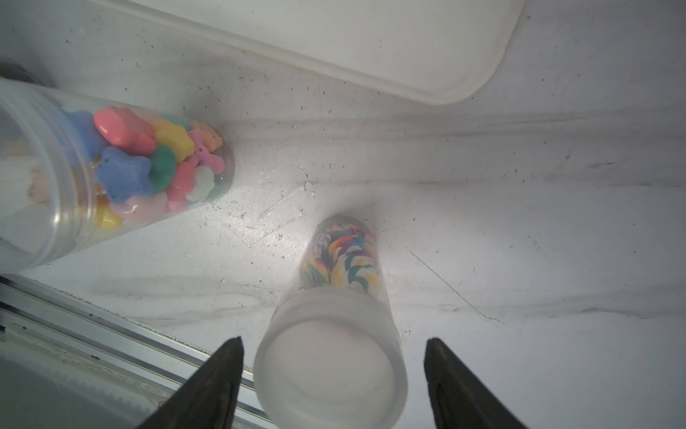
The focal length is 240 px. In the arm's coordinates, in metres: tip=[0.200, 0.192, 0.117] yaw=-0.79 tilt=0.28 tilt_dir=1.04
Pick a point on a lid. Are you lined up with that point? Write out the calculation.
Lid: at (425, 51)
Spot straight below the gripper: (334, 351)
Gap right in the image ≈ 0.053 m
Gap up in the image ≈ 0.137 m
Image right, in the arm's axes = (cos(yaw), sin(yaw)) = (cos(-0.79), sin(-0.79)) = (0.704, -0.710)
Image up, in the arm's axes = (-sin(yaw), cos(yaw)) = (0.710, 0.704)
Move = gap right × image right + gap up × image up = 0.053 × (0.704, -0.710) + 0.137 × (0.710, 0.704) = (0.135, 0.059) m
Target = tip + move = (0.200, 0.192) + (0.135, 0.059) = (0.335, 0.251) m
Length of the move = √(0.135² + 0.059²) = 0.147 m
Lined up (within 0.02 m)? 0.147 ≥ 0.02, so no
